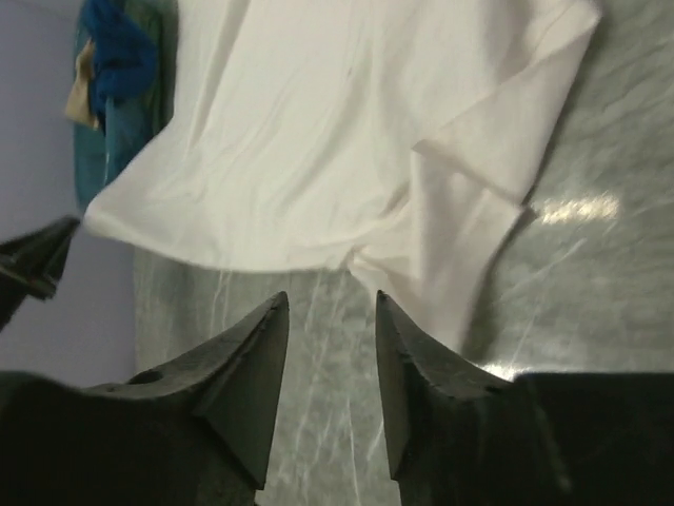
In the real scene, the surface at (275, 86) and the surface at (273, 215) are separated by 13 centimeters, point to point.
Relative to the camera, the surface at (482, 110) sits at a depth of 24 centimeters.
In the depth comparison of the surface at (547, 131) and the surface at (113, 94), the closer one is the surface at (547, 131).
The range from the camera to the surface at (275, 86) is 42 centimeters.
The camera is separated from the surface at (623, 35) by 19 centimeters.
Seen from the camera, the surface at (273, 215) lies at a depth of 42 centimeters.
